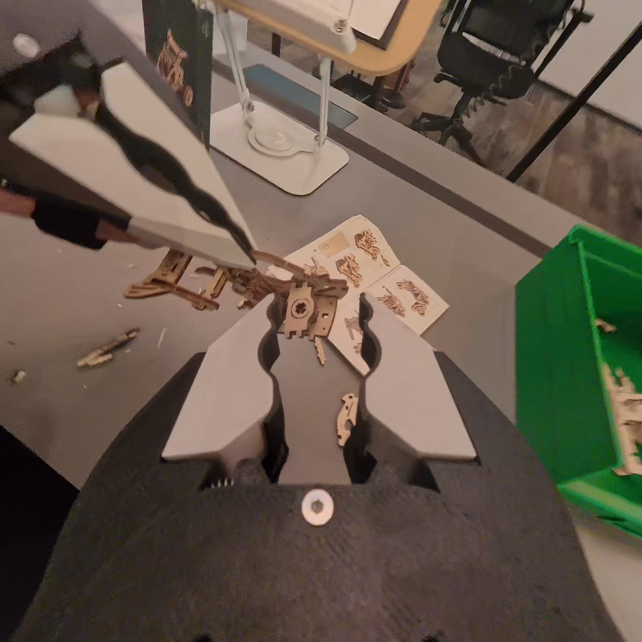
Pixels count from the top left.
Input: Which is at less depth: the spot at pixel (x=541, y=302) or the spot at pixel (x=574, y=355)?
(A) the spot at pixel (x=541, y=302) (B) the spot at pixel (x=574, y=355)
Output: (B) the spot at pixel (x=574, y=355)
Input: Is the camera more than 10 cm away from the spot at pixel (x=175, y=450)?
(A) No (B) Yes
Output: (A) No
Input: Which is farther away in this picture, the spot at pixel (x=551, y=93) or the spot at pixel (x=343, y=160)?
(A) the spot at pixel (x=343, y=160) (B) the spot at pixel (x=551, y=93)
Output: (B) the spot at pixel (x=551, y=93)
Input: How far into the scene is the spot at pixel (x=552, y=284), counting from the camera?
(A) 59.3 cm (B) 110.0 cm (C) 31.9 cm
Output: (C) 31.9 cm
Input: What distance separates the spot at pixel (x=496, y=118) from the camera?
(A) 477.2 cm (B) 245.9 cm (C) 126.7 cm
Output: (B) 245.9 cm
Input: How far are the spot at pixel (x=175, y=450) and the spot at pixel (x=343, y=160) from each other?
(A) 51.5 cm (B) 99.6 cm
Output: (A) 51.5 cm
